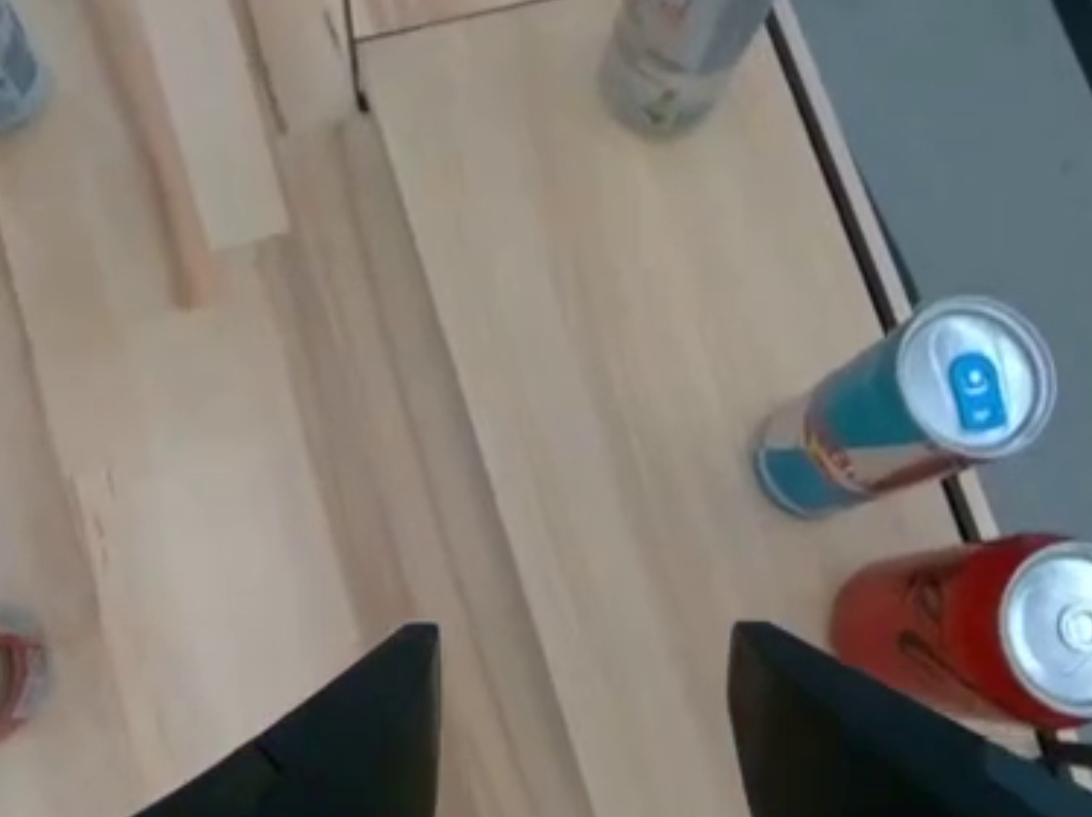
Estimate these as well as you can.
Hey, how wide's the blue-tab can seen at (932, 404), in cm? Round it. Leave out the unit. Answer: 5
